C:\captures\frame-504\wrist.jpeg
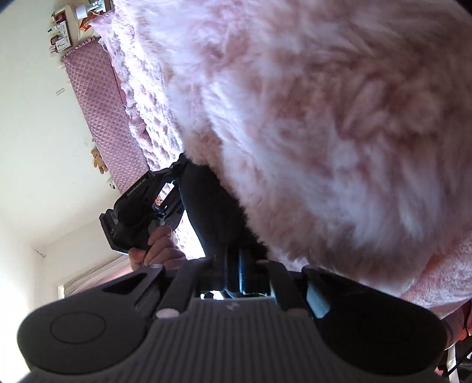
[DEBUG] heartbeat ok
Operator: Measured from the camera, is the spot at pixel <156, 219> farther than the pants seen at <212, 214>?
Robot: yes
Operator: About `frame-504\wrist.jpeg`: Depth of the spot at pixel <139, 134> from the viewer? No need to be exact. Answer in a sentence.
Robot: The camera is 0.88 m from the spot at pixel <139, 134>.
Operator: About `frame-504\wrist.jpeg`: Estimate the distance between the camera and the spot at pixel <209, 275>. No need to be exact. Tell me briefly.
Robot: Around 0.09 m.
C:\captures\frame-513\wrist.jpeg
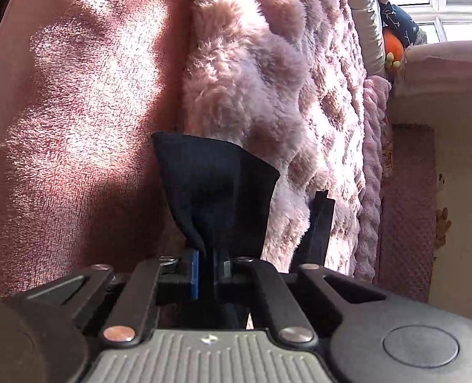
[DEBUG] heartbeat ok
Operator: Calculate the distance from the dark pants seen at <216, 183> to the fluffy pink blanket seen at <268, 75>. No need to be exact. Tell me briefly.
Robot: Roughly 0.12 m.
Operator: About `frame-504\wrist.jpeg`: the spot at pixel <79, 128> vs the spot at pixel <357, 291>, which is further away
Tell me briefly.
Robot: Farther: the spot at pixel <79, 128>
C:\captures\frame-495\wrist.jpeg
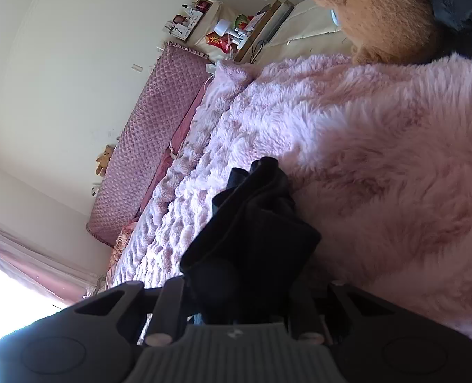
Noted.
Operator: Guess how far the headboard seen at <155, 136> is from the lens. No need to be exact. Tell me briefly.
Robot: Roughly 2.09 m.
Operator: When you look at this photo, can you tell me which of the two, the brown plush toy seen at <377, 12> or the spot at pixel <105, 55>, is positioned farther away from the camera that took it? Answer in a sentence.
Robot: It would be the spot at pixel <105, 55>.
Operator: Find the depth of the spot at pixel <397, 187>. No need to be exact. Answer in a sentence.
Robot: I'd estimate 0.13 m.
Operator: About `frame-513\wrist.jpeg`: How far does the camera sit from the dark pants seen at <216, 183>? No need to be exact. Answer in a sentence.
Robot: It's 0.16 m away.
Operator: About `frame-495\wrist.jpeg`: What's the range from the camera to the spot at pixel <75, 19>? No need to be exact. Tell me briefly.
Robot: Maybe 1.71 m.
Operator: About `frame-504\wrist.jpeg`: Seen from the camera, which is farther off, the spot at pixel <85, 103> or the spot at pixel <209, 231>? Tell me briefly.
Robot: Farther: the spot at pixel <85, 103>
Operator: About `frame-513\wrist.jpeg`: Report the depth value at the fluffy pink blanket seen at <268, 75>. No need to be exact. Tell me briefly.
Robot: Estimated at 0.23 m.
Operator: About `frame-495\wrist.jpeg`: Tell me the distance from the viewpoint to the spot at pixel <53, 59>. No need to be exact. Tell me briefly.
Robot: Around 1.83 m.
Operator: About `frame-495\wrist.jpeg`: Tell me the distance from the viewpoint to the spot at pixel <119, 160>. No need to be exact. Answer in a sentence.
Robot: Its depth is about 2.18 m.
